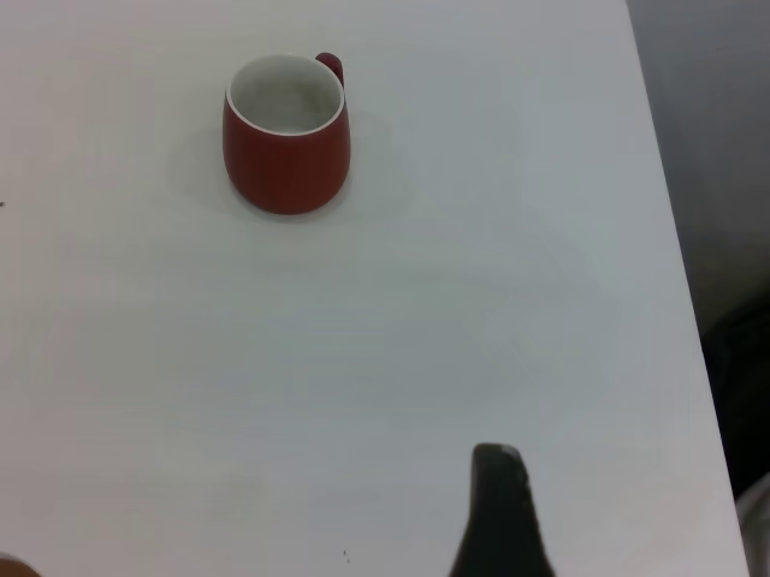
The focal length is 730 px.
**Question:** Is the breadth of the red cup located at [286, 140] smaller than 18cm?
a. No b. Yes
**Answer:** b

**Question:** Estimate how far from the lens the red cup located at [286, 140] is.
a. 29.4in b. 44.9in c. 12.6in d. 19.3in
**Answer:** d

